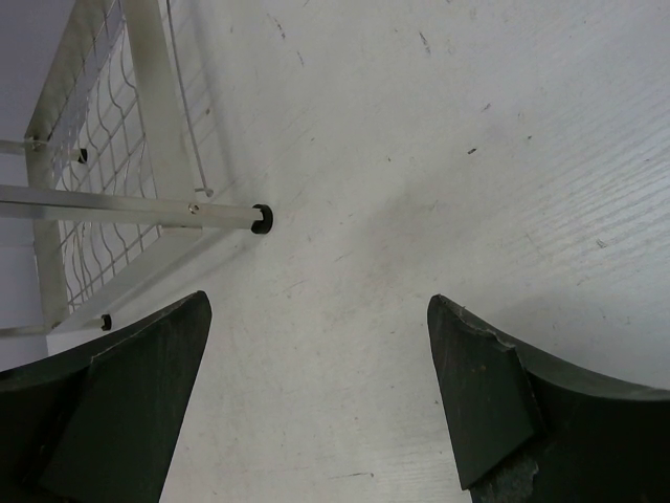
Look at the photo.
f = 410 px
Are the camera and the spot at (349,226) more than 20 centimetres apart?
Yes
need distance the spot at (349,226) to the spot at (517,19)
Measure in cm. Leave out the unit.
14.1
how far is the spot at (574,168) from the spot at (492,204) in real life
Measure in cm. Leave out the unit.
3.8
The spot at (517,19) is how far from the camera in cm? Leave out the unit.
18.9
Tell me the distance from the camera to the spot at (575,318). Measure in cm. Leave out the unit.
17.6
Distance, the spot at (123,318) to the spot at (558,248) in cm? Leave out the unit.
52.6
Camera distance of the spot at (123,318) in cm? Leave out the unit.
53.6
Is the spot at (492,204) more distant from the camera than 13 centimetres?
Yes
